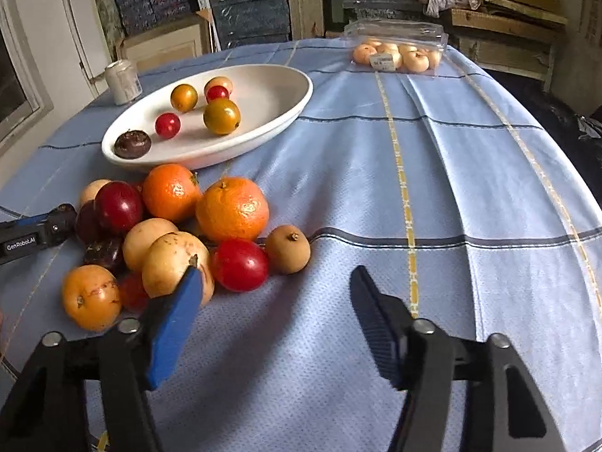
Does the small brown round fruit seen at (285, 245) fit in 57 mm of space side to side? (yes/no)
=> Yes
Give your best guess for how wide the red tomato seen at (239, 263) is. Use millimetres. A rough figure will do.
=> Approx. 32 mm
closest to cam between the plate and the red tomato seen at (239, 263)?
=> The red tomato
